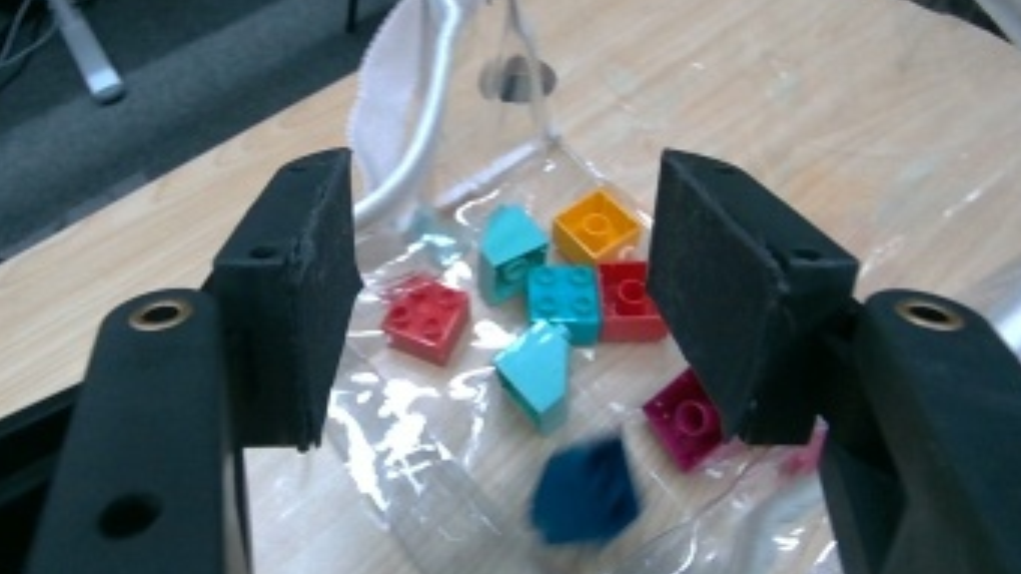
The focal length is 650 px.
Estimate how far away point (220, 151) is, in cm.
41.3
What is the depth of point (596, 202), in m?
0.334
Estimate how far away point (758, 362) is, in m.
0.079
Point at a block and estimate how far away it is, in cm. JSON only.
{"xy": [596, 226], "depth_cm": 32.7}
